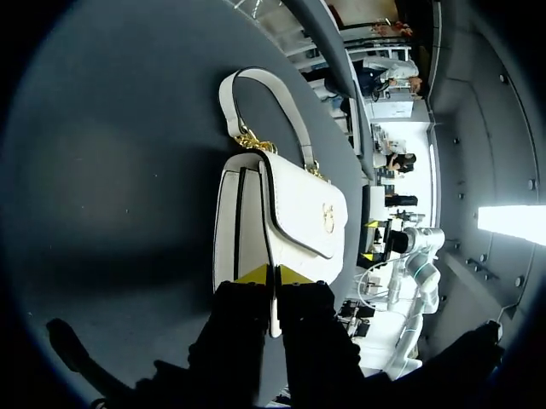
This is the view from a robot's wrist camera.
the bag at <290, 204> z distance from camera (centimetres): 13
depth reading for the spot at <380, 334> (centimetres): 372
camera range to the spot at <189, 178> (centimetres): 12
measured depth of the spot at <409, 306> (centimetres): 321
distance the spot at <314, 129> to the spot at <189, 178> (centimetres): 26
the spot at <314, 129> depth value (centimetres): 31
depth at the spot at <402, 100> (centimetres): 309
depth to the spot at <409, 122> (centimetres): 382
